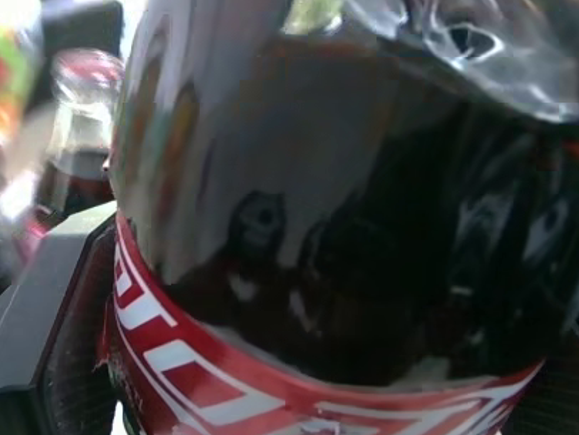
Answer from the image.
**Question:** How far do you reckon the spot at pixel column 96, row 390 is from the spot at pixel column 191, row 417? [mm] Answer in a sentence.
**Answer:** Going straight from the spot at pixel column 96, row 390 to the spot at pixel column 191, row 417 covers 15 mm.

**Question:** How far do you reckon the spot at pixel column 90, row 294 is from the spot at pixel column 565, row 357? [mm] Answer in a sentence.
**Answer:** Going straight from the spot at pixel column 90, row 294 to the spot at pixel column 565, row 357 covers 57 mm.

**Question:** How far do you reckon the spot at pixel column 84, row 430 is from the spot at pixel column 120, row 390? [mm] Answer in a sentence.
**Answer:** Going straight from the spot at pixel column 84, row 430 to the spot at pixel column 120, row 390 covers 7 mm.

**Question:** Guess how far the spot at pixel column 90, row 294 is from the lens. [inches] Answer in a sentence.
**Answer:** In camera coordinates, the spot at pixel column 90, row 294 has a depth of 2.7 in.

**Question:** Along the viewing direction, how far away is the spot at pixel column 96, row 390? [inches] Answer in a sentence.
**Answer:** The z-distance from the camera to the spot at pixel column 96, row 390 is 2.8 in.

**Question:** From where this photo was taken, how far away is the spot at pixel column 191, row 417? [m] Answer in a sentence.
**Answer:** The spot at pixel column 191, row 417 lies at roughly 0.064 m from the camera.

